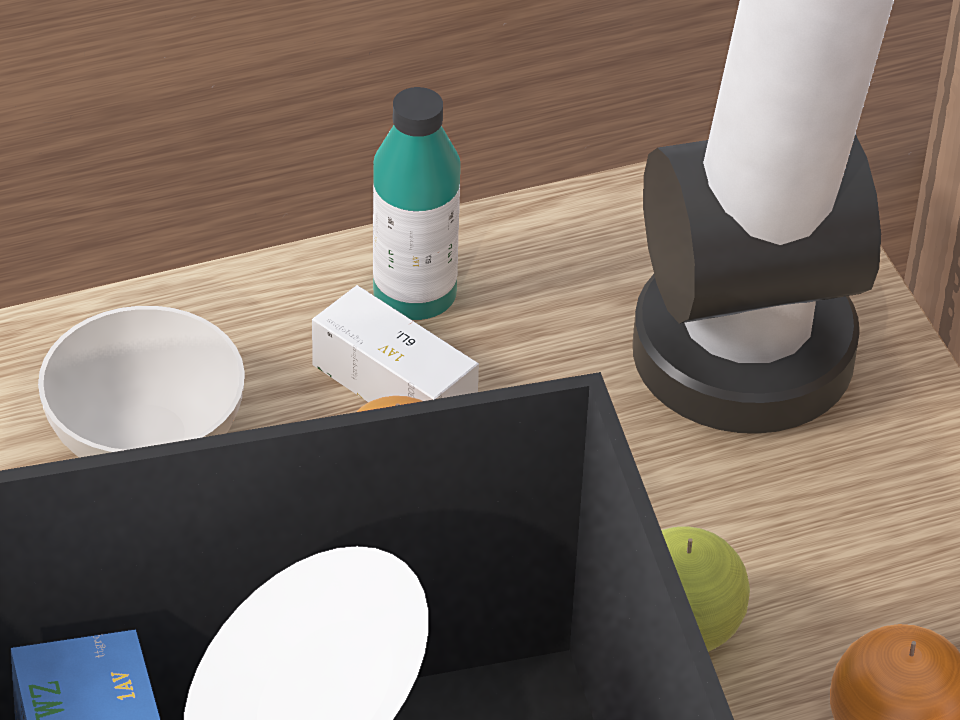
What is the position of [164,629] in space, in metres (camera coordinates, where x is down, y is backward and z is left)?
(0.144, -1.651, 0.168)

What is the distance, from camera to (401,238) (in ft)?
6.19

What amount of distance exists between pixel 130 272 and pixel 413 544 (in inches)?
54.52

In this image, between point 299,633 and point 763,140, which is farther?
point 763,140

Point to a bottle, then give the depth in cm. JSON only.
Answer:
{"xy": [416, 209], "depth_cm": 186.8}

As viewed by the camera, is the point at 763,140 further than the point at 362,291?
No

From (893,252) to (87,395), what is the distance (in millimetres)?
1344

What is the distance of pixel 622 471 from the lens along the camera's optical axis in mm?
1555

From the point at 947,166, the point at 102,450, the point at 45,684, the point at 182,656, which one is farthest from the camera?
the point at 947,166

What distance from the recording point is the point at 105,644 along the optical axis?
5.168ft

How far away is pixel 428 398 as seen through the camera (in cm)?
183.6

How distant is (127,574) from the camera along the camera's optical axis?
1.61m

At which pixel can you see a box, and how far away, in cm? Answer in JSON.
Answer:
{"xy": [386, 352], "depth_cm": 185.8}

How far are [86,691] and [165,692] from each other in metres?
0.14

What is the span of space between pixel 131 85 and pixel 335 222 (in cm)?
29.4

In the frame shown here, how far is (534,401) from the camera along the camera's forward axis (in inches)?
62.77

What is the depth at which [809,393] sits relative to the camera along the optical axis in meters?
1.86

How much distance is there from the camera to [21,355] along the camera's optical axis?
1.91 meters

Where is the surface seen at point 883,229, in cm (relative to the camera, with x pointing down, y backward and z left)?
(-12.9, -306.1, -39.9)
